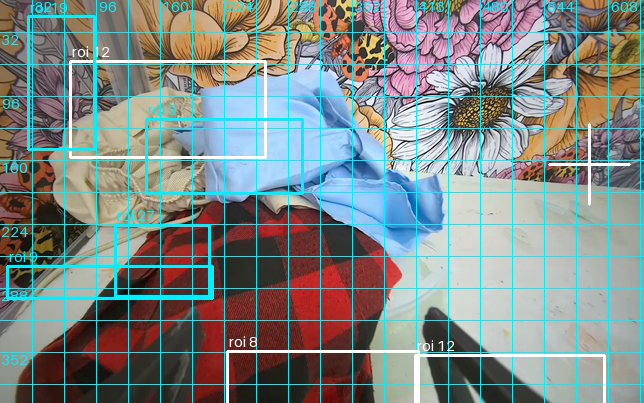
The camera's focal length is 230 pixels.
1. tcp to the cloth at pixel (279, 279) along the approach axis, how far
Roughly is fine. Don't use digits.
Four centimetres.
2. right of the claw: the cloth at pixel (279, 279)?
No.
